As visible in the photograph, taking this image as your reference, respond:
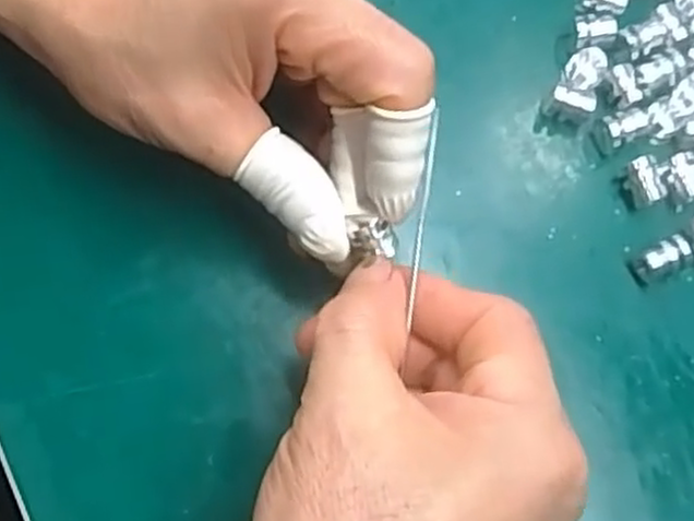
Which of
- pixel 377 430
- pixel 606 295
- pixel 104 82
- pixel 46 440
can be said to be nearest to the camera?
pixel 377 430

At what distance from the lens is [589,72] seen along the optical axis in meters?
0.299

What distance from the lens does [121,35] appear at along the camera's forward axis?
0.739ft

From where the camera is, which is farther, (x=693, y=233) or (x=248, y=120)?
(x=693, y=233)

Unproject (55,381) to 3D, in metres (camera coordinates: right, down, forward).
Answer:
(-0.096, 0.040, 0.268)

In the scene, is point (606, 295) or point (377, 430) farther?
point (606, 295)

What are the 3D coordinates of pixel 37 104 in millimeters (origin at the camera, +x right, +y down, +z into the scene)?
(-107, -54, 285)

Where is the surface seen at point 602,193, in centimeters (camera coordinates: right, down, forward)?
(9.1, -2.3, 29.8)

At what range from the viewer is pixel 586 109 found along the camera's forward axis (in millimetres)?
297

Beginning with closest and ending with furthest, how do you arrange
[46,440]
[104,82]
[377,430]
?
[377,430]
[104,82]
[46,440]

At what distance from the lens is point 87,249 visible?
279mm

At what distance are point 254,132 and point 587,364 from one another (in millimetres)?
137

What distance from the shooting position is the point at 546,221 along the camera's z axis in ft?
0.968

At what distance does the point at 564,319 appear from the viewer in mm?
285

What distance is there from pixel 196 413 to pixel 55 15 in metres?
0.128

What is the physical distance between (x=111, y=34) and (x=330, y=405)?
117 mm

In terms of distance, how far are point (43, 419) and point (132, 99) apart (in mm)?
108

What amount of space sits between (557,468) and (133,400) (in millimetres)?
140

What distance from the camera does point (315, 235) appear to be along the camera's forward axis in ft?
0.800

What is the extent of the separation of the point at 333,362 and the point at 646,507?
0.417 ft

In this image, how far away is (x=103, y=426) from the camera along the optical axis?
0.865 ft

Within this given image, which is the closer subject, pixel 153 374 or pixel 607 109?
pixel 153 374

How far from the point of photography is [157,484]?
10.22 inches
